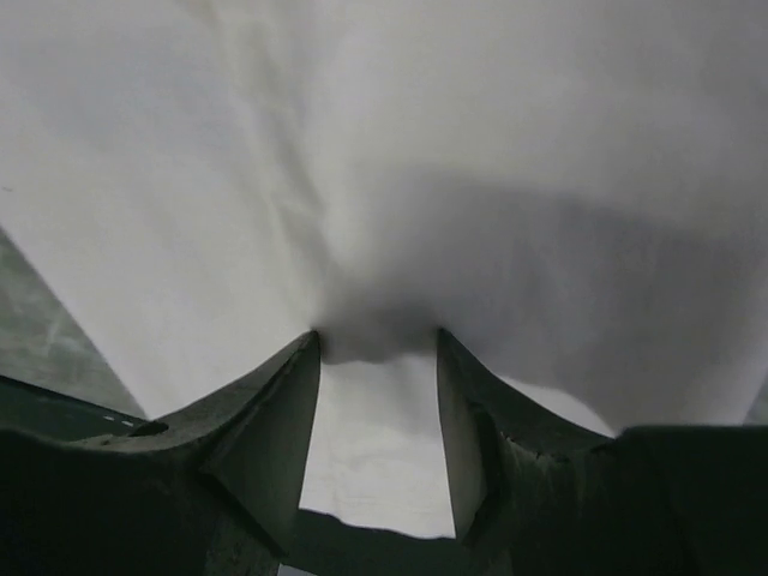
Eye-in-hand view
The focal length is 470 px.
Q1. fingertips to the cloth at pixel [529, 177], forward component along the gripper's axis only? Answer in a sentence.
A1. Only counting the approach direction, the cloth at pixel [529, 177] is forward of the fingertip plane by 0.9 centimeters.

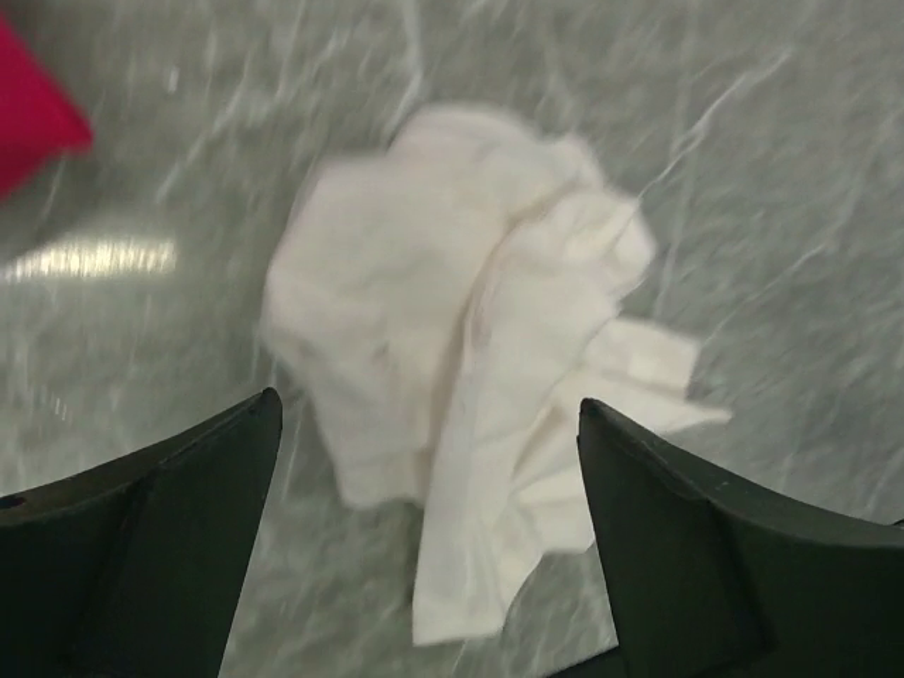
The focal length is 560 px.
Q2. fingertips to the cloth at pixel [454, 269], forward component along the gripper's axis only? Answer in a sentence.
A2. Only counting the approach direction, the cloth at pixel [454, 269] is forward of the fingertip plane by 14.7 centimeters.

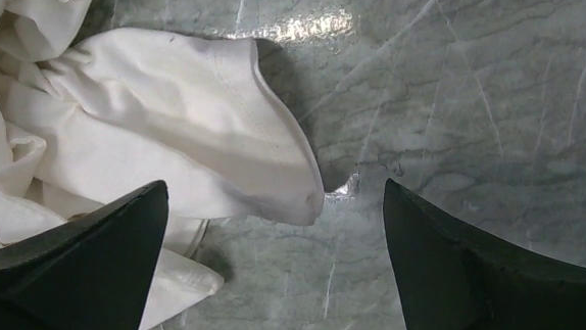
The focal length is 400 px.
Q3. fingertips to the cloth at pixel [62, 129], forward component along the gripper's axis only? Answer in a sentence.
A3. Only counting the approach direction, the cloth at pixel [62, 129] is forward of the fingertip plane by 6.6 centimeters.

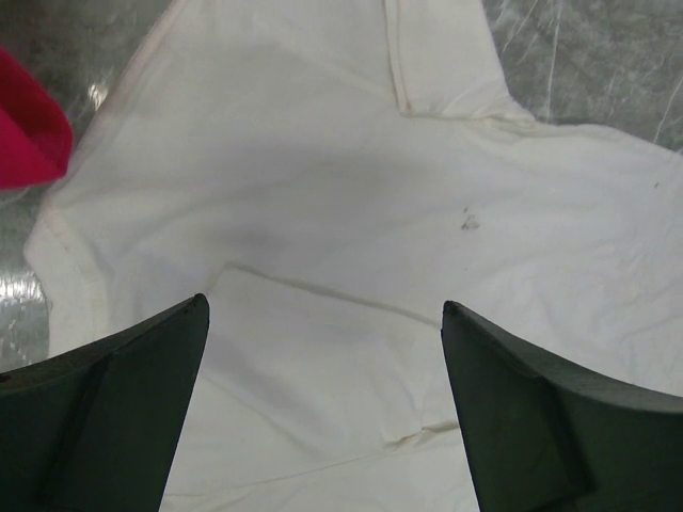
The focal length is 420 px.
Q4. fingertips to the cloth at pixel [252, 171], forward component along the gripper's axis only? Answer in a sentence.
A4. Only counting the approach direction, the cloth at pixel [252, 171] is forward of the fingertip plane by 11.6 centimeters.

